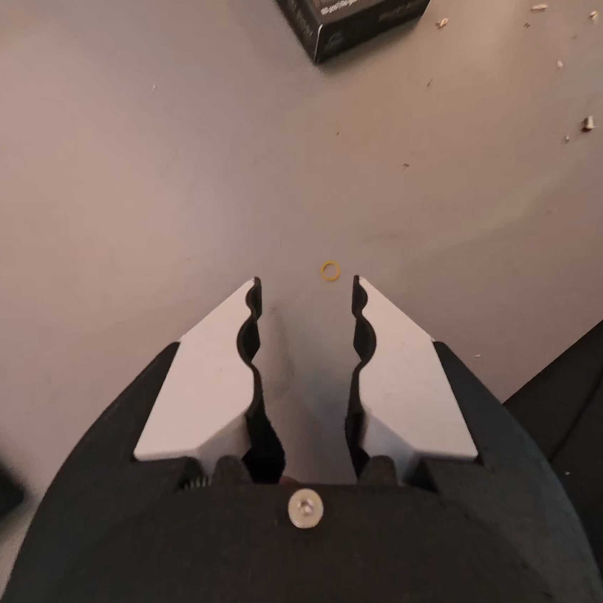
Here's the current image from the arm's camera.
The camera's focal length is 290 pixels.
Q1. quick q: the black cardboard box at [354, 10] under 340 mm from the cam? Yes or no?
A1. yes

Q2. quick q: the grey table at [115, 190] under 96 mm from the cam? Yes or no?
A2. no

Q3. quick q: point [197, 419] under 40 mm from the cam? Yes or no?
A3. no

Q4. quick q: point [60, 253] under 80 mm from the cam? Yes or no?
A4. no

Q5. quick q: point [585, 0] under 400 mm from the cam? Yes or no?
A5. yes

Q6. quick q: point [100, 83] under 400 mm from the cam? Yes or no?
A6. yes

